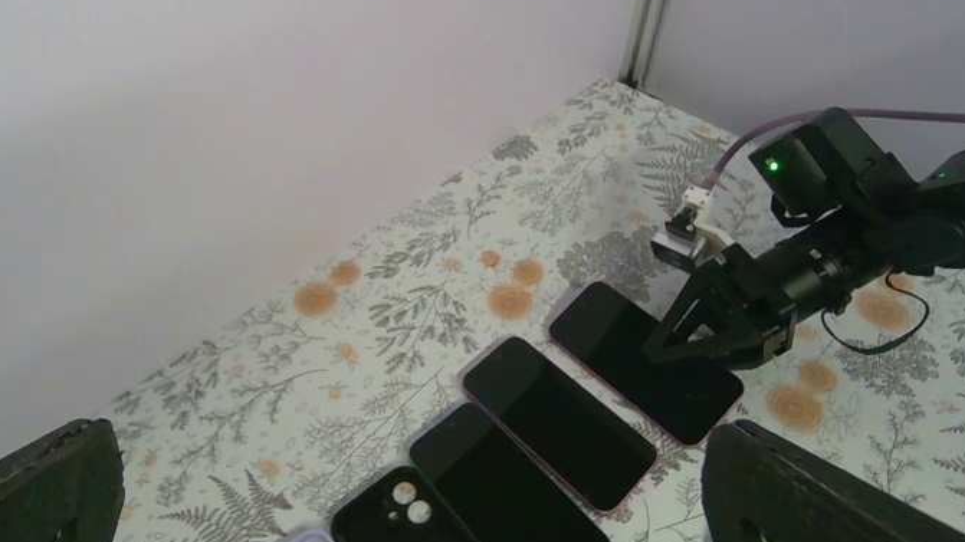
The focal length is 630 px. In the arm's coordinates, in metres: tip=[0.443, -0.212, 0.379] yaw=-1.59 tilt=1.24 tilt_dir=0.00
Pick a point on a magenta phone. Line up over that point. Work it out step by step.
Magenta phone: at (574, 434)
Going straight down, the gripper lands: below the image
Error right in the image ≈ 0.105 m
Error up in the image ≈ 0.187 m
Image right, in the arm's axes = (cos(yaw), sin(yaw)) = (cos(-1.59), sin(-1.59)) = (-0.019, -1.000)
Image up, in the arm's axes = (-sin(yaw), cos(yaw)) = (1.000, -0.019)
Move = error right × image right + error up × image up = 0.105 × (-0.019, -1.000) + 0.187 × (1.000, -0.019) = (0.185, -0.109) m
Goal = tip + move = (0.443, -0.212) + (0.185, -0.109) = (0.628, -0.321) m
Length of the move = √(0.185² + (-0.109)²) = 0.215 m
Lined up before the move (within 0.02 m)? 0.215 ≥ 0.02, so no
